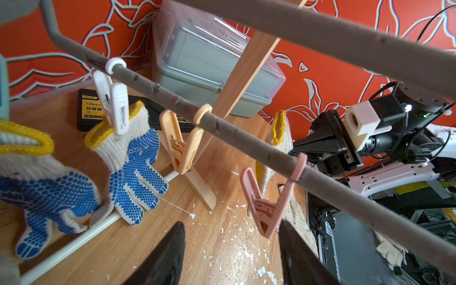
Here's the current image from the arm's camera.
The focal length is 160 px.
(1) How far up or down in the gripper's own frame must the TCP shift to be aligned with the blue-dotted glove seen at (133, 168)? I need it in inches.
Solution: down by 2.4
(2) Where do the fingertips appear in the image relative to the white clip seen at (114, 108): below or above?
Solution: below
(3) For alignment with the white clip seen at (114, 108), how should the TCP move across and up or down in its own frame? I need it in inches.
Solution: left by 4.0, then up by 1.8
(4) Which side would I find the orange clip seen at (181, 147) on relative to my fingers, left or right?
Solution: left
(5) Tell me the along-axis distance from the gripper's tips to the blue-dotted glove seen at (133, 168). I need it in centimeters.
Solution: 13.7
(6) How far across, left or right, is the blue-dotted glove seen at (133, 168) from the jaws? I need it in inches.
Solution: left by 5.9
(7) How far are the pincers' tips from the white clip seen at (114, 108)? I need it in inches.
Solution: 5.3
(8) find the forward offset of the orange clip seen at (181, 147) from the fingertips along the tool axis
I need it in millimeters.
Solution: 60
